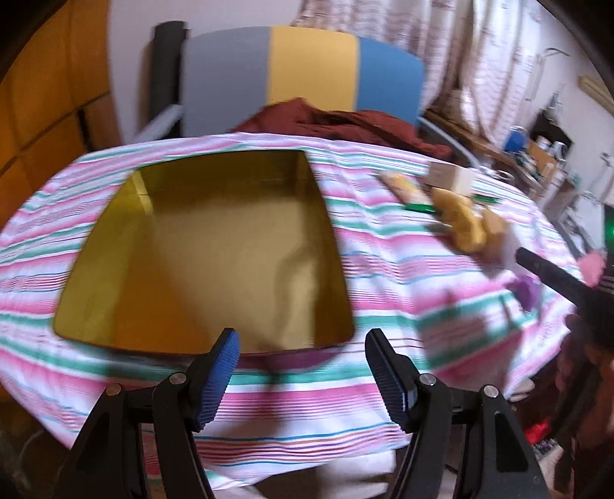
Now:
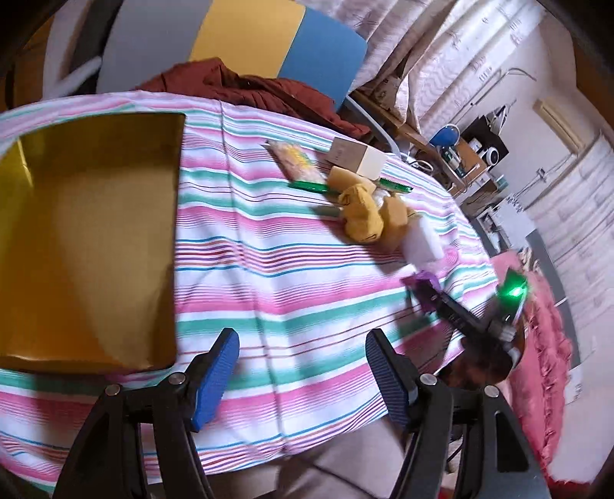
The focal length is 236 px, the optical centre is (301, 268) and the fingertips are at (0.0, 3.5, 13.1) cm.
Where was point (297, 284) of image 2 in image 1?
[425, 289]
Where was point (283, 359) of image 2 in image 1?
[420, 350]
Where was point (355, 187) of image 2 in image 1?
[457, 204]
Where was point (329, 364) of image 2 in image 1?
[455, 354]
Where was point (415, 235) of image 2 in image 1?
[509, 242]
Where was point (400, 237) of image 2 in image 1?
[497, 245]
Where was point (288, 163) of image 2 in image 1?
[397, 189]
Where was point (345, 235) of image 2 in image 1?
[454, 247]
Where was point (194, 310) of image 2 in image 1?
[355, 309]
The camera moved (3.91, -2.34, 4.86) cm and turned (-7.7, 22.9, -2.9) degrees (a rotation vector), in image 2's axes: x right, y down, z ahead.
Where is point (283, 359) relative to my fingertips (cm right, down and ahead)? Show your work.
Same point in image 1: (420, 350)
Lens distortion: too large to triangulate
Depth by eye ≈ 18.6 cm
Right of the camera ≈ -1.5 cm
Down from the camera ≈ 7.6 cm
Offset = (right, down, depth) − fingertips = (-1.5, 7.6, 18.6) − (0.0, 3.5, 13.1) = (-1.5, 4.1, 5.5) cm
Would closing now pinch that exact spot? no
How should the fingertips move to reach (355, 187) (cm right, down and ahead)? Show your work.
Same point in image 1: (457, 204)
Lens distortion: too large to triangulate
Depth by eye ≈ 26.3 cm
Right of the camera ≈ 6.4 cm
Down from the camera ≈ -9.6 cm
Offset = (right, down, depth) − fingertips = (6.4, -9.6, 26.3) − (0.0, 3.5, 13.1) = (6.4, -13.1, 13.2) cm
Would closing now pinch that exact spot? no
